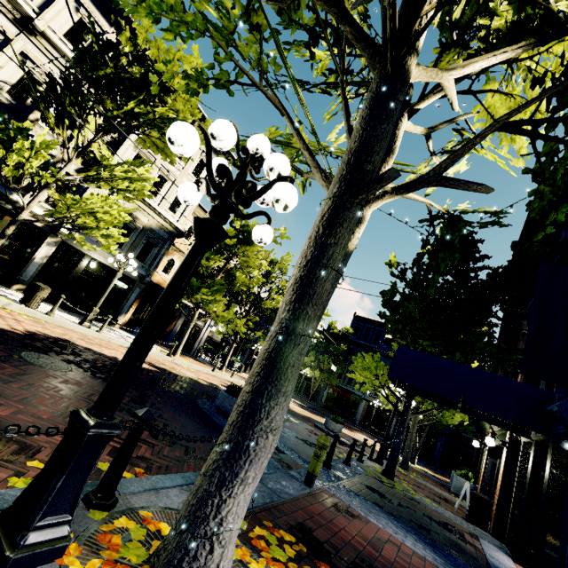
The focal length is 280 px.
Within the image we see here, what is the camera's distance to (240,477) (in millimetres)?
2170

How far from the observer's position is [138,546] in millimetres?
2287

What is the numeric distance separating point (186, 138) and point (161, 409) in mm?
6275

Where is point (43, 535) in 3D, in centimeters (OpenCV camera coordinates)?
(-154, 161, 182)

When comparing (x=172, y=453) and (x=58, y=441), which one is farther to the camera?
(x=172, y=453)

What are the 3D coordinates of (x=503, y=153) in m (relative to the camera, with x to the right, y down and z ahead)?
(4.24, -2.51, 5.48)

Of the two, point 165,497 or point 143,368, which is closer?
point 165,497

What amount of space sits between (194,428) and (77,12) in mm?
18636

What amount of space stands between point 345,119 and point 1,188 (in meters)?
15.6

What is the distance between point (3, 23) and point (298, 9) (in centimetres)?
1586

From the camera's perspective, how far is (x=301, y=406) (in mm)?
25078

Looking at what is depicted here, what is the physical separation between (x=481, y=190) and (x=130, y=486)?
16.5ft

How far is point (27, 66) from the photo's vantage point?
1208cm

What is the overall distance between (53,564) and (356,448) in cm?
1443

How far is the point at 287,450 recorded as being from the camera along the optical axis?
752 cm

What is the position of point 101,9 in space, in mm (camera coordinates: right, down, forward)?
(-8755, -13185, 13633)

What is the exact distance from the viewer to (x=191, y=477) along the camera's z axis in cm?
374

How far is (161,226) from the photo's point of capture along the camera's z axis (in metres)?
17.9

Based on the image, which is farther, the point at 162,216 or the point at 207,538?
the point at 162,216

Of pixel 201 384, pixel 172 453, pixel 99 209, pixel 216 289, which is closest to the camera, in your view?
pixel 172 453

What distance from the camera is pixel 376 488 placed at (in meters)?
8.02

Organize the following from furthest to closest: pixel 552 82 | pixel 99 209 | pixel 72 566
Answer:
pixel 99 209, pixel 552 82, pixel 72 566

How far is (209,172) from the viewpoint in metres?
2.44
